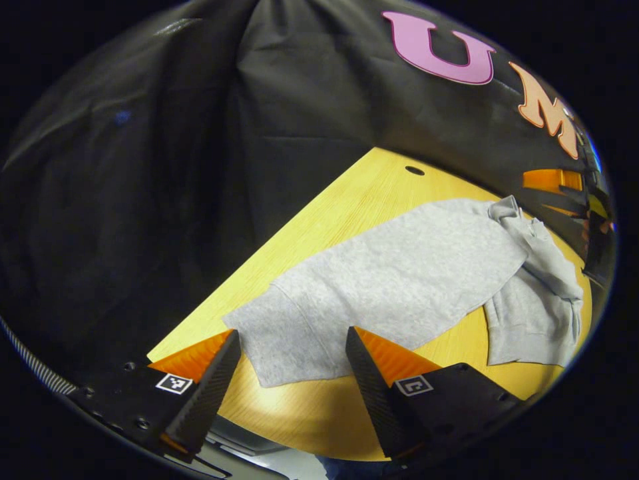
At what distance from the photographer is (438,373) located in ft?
0.226

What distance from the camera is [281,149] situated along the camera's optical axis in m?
0.564

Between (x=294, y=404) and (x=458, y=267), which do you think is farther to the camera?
(x=458, y=267)

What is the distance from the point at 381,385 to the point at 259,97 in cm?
65.4

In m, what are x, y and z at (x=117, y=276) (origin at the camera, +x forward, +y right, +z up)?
(0.241, -0.349, -0.071)

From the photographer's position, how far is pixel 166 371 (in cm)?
6.5

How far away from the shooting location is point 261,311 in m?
0.166

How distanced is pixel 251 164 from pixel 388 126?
16.91 inches

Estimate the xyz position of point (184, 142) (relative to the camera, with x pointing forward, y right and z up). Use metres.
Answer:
(0.324, -0.264, 0.228)

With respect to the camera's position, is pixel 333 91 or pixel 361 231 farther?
pixel 333 91

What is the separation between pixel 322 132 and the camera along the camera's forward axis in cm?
53.7

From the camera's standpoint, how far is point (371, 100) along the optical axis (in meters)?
0.461

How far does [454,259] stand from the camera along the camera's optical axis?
249 millimetres

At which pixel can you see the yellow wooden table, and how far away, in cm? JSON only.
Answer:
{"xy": [337, 207], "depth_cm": 31.3}

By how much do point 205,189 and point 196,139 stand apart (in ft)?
0.468

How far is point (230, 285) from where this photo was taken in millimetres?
185

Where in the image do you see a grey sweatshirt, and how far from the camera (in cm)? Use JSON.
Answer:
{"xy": [397, 279], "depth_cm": 22.0}

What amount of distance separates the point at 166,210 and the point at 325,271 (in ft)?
1.133

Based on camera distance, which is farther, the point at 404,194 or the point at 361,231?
the point at 404,194
